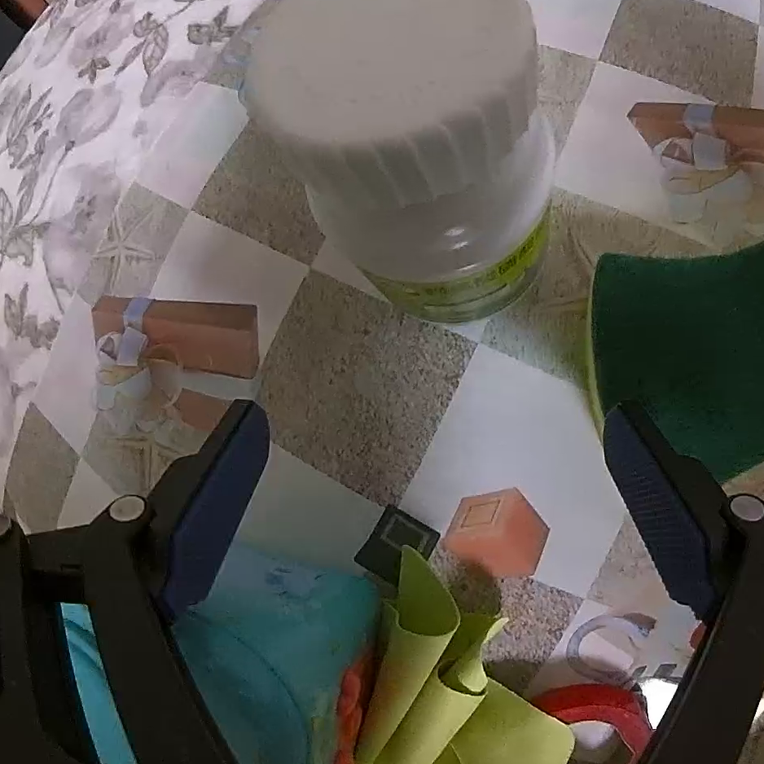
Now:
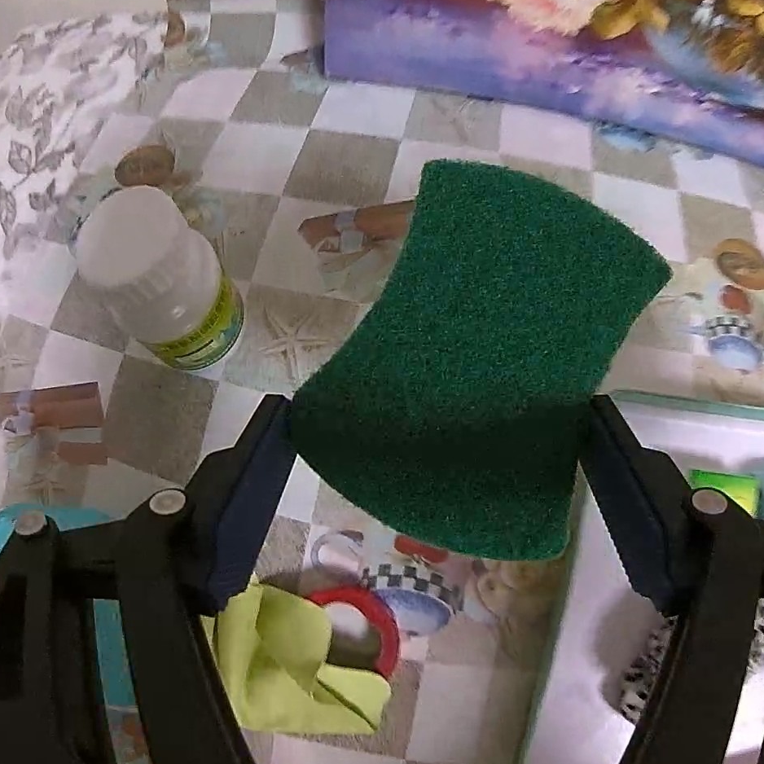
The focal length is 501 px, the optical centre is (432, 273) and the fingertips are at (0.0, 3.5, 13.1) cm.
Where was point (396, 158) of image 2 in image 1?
[757, 47]
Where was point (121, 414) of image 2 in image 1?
[291, 366]
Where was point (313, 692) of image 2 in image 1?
out of view
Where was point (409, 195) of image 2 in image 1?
out of view
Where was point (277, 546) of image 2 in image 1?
[520, 624]
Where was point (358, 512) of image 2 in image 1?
[657, 589]
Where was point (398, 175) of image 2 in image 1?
out of view
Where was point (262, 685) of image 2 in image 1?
out of view
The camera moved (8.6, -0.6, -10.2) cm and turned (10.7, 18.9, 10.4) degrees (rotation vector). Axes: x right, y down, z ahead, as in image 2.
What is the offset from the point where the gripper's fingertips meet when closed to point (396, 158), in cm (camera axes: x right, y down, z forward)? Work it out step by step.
Same point in image 1: (757, 47)
Lens distortion: too large to triangulate
Depth ≈ 32.7 cm
Right of the camera ≈ -2.4 cm
Down from the camera ≈ -7.7 cm
From the fingertips = (right, down, depth) - fingertips = (-2.4, -7.7, 32.7) - (0.0, 3.5, 13.1) = (-2.4, -11.2, 19.6) cm
Between the fingers? no
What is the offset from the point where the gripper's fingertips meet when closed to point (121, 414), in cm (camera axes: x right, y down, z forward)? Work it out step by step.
Same point in image 1: (291, 366)
Lens distortion: too large to triangulate
Depth ≈ 23.6 cm
Right of the camera ≈ -17.6 cm
Down from the camera ≈ 8.0 cm
From the fingertips = (right, down, depth) - fingertips = (-17.6, 8.0, 23.6) - (0.0, 3.5, 13.1) = (-17.6, 4.5, 10.5) cm
Between the fingers? no
